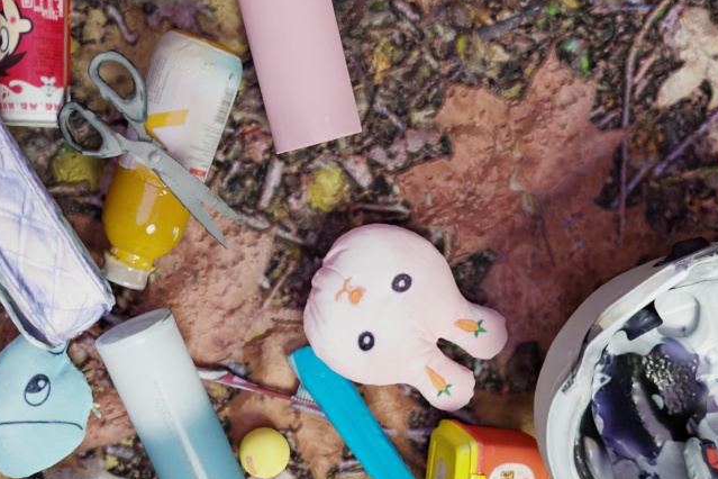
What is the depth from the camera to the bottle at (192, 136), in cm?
77.1
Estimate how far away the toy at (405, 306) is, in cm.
79.1
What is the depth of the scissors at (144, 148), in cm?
72.4
